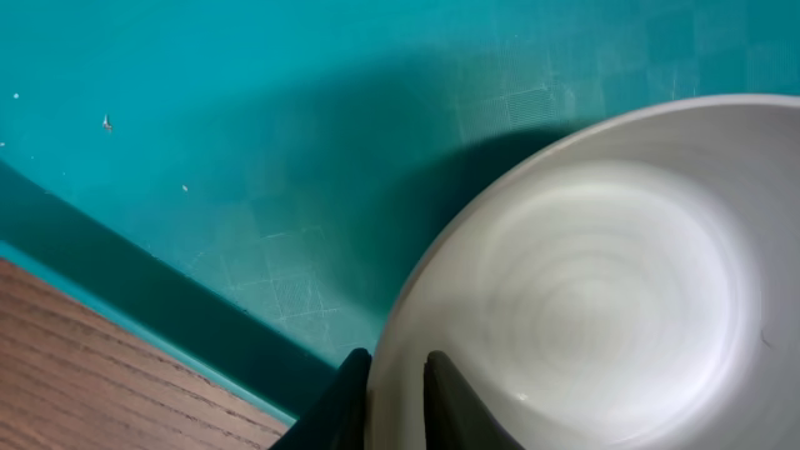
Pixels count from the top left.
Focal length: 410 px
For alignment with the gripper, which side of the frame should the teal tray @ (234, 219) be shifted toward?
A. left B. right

B

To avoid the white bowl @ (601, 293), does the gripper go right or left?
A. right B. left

B

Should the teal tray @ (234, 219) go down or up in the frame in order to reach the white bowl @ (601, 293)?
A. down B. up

A

